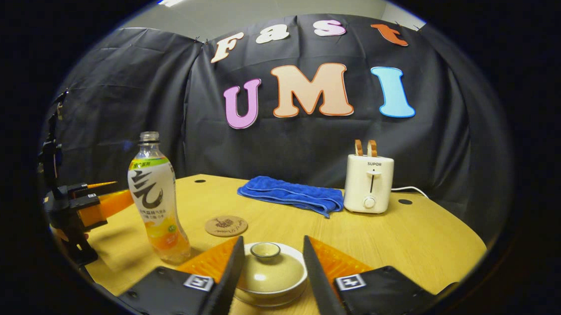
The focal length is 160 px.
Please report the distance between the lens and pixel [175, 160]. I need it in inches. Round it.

37 inches

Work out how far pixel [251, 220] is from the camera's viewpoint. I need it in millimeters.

344 millimeters

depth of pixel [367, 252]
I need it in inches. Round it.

8 inches

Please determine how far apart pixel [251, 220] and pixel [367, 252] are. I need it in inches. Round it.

10 inches

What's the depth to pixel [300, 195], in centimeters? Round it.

46 centimeters

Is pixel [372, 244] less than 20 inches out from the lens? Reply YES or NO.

YES

